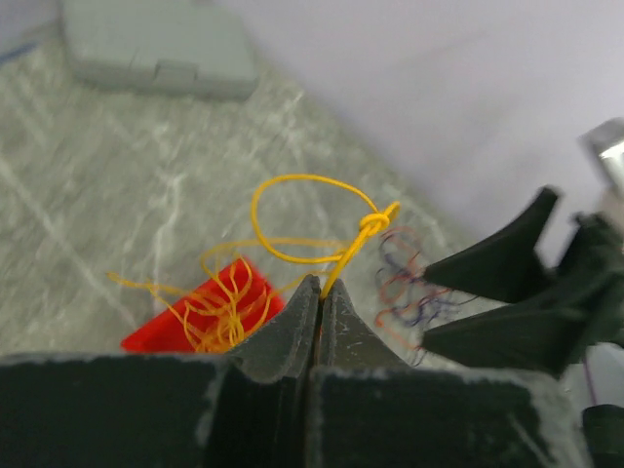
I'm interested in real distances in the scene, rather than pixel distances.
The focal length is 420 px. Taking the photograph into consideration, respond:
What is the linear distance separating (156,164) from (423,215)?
0.37m

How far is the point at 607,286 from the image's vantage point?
0.668 feet

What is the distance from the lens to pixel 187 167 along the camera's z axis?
48.0 centimetres

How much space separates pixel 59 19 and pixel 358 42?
1.144 ft

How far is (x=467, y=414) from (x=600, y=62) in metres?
0.56

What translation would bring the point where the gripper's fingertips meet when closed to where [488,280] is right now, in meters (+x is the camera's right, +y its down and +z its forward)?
(0.136, 0.019, 0.177)

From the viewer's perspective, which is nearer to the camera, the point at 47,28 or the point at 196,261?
the point at 196,261

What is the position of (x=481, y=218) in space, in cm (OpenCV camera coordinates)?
(27.3, -2.5, 66.0)

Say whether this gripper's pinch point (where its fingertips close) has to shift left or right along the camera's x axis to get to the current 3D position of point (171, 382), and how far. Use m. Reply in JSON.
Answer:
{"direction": "left", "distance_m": 0.017}

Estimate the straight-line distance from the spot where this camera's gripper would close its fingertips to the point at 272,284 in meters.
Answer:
0.32

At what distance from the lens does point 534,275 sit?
310 millimetres

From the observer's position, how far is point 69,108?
44.8 centimetres

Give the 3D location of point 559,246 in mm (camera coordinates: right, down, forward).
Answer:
(384, 19, 623)

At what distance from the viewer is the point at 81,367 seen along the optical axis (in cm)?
3.5

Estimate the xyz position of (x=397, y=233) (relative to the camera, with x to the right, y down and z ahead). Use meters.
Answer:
(0.120, -0.001, 0.581)

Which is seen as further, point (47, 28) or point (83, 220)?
point (47, 28)

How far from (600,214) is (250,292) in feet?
0.89

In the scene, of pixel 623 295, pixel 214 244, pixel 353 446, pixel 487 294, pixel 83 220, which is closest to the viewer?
pixel 353 446

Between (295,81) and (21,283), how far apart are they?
428mm

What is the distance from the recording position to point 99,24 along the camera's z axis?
452 mm

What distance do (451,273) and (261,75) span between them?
408 millimetres

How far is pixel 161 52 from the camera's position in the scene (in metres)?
0.47

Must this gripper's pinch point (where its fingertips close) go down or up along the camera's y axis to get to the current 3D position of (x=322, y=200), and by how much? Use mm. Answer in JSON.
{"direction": "up", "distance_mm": 62}

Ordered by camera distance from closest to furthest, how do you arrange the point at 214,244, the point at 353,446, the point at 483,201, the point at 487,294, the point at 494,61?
1. the point at 353,446
2. the point at 487,294
3. the point at 214,244
4. the point at 494,61
5. the point at 483,201

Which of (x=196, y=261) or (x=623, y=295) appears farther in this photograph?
(x=196, y=261)

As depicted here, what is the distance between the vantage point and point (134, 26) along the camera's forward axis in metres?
0.47

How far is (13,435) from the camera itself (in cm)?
3.2
